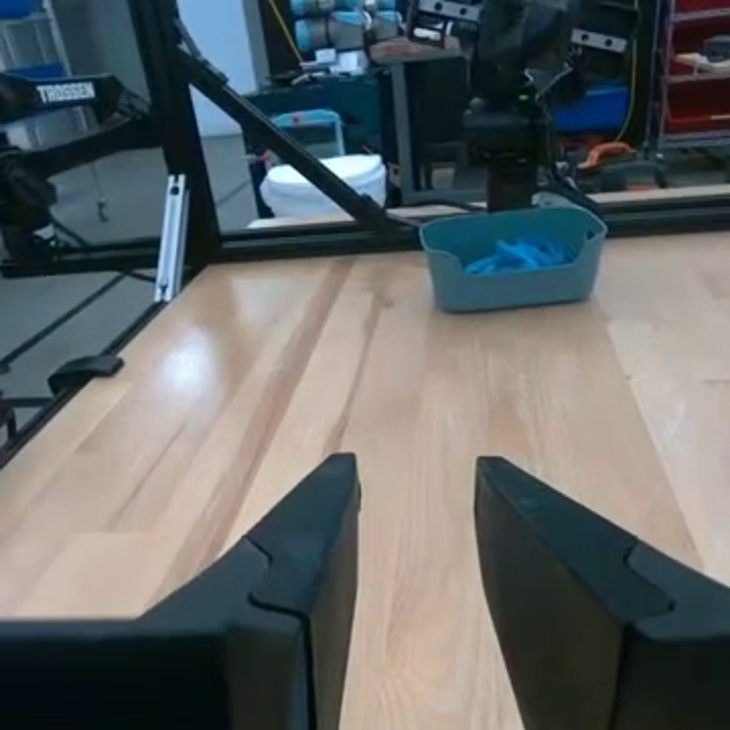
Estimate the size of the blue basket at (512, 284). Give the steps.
Physical size ≈ 14.3 cm
Edges: (431, 272), (603, 245)
Size in the image = √((603 − 431)² + (272 − 245)²) = 174 px
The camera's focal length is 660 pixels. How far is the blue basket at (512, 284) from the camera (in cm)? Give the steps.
Depth = focal length × physical size / size in the image = 660 × 14.3 / 174 = 54.2 cm
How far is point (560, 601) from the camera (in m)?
0.073
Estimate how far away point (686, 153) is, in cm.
403.5
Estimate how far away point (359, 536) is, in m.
0.344
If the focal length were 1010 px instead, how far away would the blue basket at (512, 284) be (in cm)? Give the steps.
Depth = focal length × physical size / size in the image = 1010 × 14.3 / 174 = 83.0 cm
